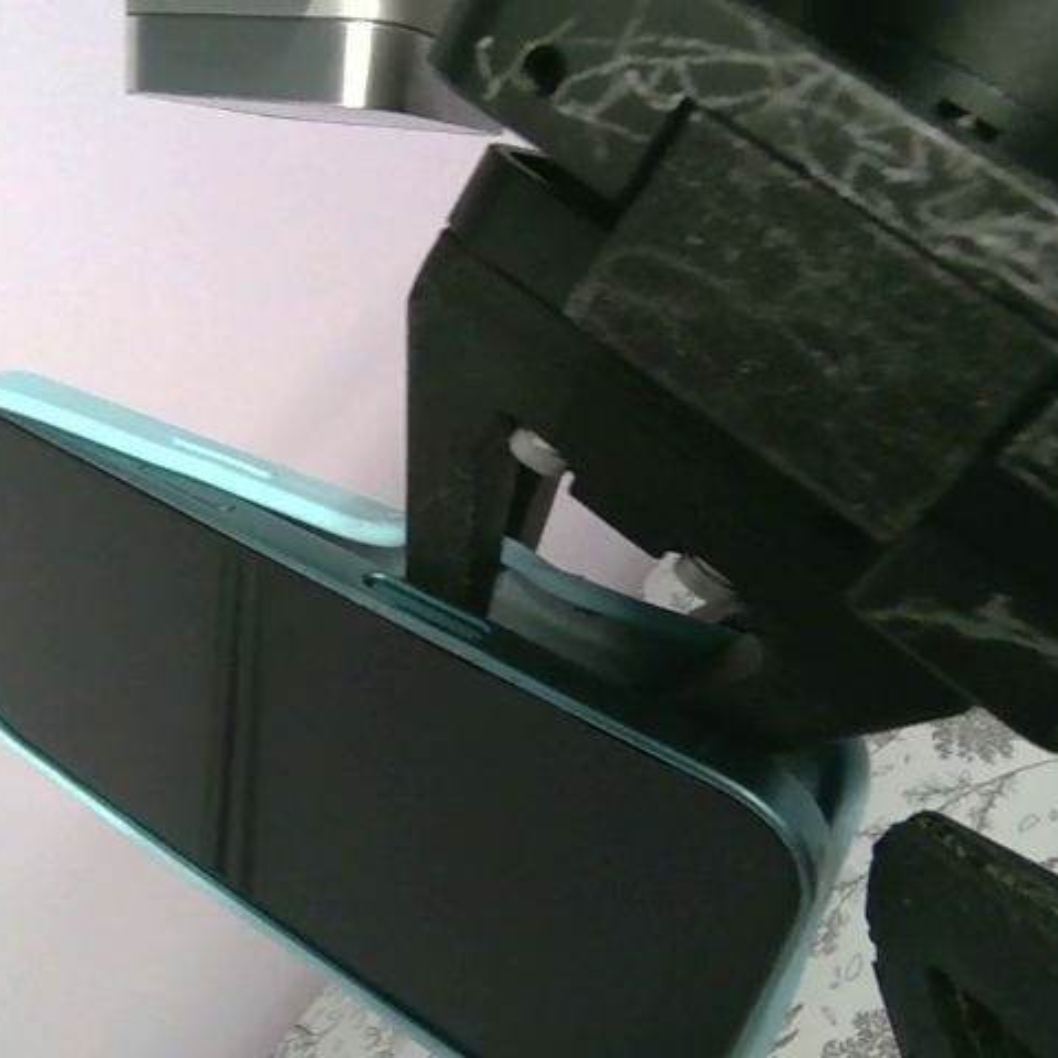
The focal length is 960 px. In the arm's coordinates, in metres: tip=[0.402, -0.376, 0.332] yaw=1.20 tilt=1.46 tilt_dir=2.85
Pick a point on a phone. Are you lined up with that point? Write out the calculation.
Phone: pixel (342, 750)
Where the gripper would land if lowered straight down: (628, 1057)
Gap right in the picture ≈ -0.017 m
Gap up in the picture ≈ 0.031 m
Picture right, in the arm's axes = (cos(yaw), sin(yaw)) = (cos(1.20), sin(1.20)) = (0.362, 0.932)
Picture up, in the arm's axes = (-sin(yaw), cos(yaw)) = (-0.932, 0.362)
Move = gap right · picture right + gap up · picture up = -0.017 · (0.362, 0.932) + 0.031 · (-0.932, 0.362) = (-0.035, -0.005) m
New position = tip + move = (0.402, -0.376) + (-0.035, -0.005) = (0.367, -0.381) m
Distance to move = √((-0.035)² + (-0.005)²) = 0.035 m
Lined up (within 0.02 m)? 0.035 ≥ 0.02, so no
